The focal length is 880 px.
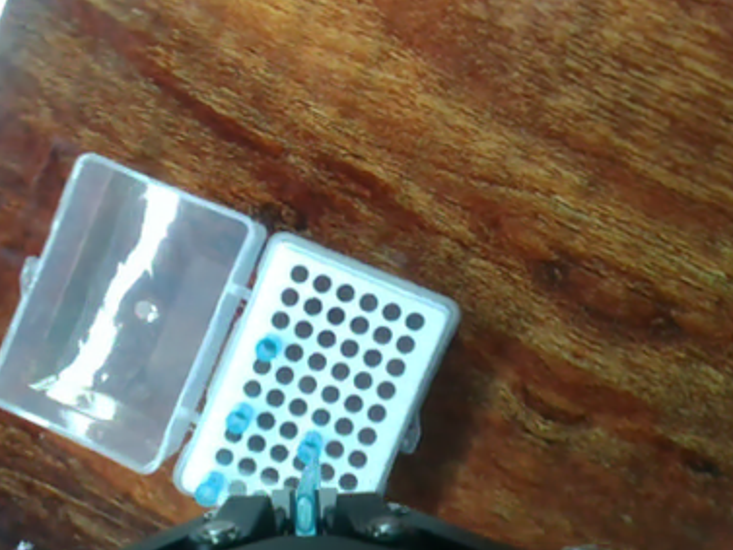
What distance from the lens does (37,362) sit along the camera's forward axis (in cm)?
41.0

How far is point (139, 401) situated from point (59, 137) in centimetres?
13.4

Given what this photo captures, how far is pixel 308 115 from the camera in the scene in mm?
422

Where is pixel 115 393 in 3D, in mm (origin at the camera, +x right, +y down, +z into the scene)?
(-120, 57, 416)

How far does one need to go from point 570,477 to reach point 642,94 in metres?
0.186

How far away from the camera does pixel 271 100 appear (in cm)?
42.1

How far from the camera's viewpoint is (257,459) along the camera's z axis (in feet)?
1.217

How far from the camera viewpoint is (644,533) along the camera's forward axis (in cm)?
43.4

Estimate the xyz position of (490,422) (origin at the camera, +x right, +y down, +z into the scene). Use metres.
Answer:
(0.060, 0.072, 0.430)

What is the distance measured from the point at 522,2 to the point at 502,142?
0.217ft

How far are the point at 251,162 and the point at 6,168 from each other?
0.120 meters

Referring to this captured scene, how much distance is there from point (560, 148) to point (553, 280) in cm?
6.3

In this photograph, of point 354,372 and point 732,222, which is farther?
point 732,222

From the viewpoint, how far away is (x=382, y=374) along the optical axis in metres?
0.371

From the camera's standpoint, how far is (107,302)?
16.54 inches

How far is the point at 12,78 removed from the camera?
0.419 metres

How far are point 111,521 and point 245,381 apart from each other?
0.407ft

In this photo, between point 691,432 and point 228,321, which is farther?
point 691,432

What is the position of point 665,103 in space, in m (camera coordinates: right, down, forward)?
(0.141, -0.081, 0.422)

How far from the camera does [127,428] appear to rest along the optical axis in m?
0.415
